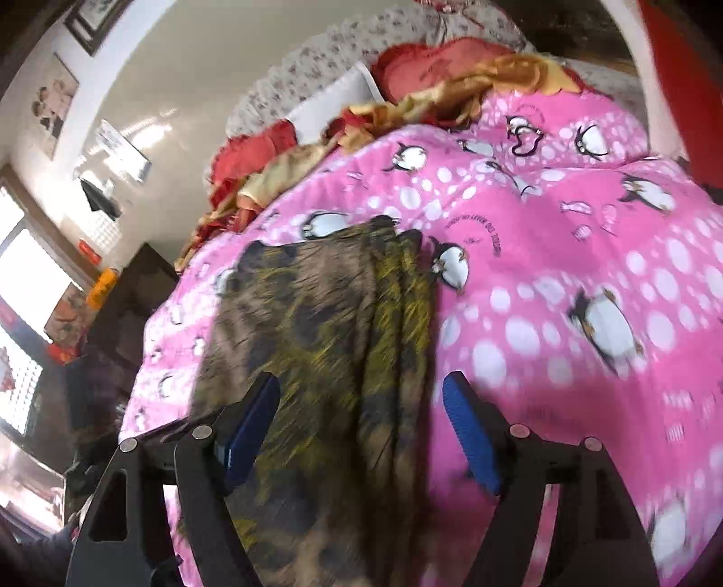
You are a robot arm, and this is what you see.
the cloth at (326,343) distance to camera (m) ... 0.162
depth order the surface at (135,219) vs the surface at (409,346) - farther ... surface at (135,219)
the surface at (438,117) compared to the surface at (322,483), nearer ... surface at (322,483)
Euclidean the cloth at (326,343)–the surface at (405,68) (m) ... 0.834
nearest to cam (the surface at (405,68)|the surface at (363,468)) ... surface at (363,468)
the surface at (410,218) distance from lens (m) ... 0.230
